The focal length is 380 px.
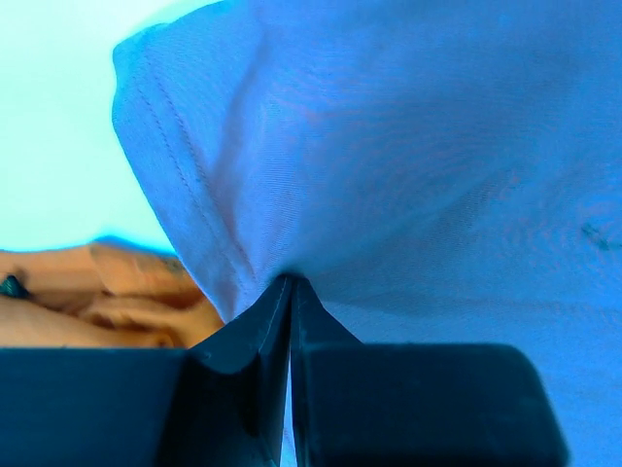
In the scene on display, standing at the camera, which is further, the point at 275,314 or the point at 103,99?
the point at 103,99

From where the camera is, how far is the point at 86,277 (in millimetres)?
176

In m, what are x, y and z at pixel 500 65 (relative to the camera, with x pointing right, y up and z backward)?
(0.051, 0.046, -0.100)

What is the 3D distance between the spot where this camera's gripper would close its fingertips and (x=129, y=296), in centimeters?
7.1

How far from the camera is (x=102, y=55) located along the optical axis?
0.128 meters

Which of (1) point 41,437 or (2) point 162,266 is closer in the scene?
(1) point 41,437

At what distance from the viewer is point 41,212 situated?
17.0cm

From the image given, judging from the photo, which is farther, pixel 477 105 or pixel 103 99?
pixel 103 99

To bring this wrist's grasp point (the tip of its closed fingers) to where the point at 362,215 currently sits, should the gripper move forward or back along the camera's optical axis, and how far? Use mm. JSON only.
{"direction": "back", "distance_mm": 26}

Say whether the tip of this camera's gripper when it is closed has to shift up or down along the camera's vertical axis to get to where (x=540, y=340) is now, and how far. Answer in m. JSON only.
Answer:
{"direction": "down", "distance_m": 0.018}

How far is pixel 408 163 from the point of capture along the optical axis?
0.116 metres

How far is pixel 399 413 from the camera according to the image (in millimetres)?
32

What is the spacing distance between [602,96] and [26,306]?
0.778 feet

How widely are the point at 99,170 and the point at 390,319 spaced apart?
0.419 ft

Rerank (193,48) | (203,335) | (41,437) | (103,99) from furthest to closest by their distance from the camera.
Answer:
1. (103,99)
2. (193,48)
3. (203,335)
4. (41,437)

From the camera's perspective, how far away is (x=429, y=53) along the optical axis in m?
0.102

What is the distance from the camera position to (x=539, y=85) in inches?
3.97

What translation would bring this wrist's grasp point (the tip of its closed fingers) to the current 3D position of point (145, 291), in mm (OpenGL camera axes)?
(-62, -5, -9)

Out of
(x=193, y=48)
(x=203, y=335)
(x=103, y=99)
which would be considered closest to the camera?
(x=203, y=335)

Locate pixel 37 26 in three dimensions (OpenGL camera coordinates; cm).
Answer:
(-9.3, 7.3, -13.0)

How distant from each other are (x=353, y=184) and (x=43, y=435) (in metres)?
0.103

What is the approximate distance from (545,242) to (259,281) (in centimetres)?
9.6

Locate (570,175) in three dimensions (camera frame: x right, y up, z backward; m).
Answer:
(0.075, 0.018, -0.107)

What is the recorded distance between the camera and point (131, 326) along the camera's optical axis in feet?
0.516

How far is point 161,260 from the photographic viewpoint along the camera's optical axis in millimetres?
159

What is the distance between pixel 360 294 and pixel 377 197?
0.123 feet
